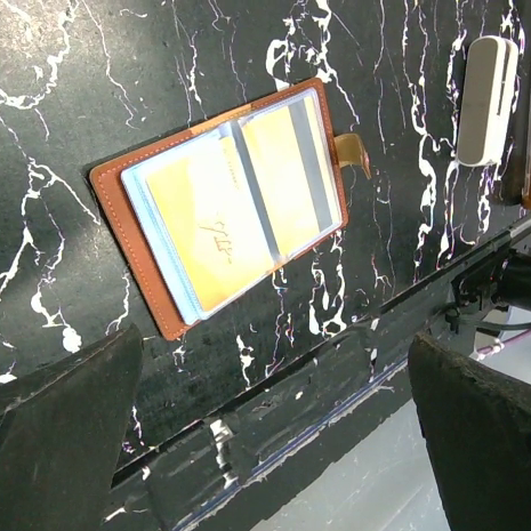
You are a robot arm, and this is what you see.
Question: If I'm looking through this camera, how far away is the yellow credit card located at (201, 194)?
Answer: 24.0 centimetres.

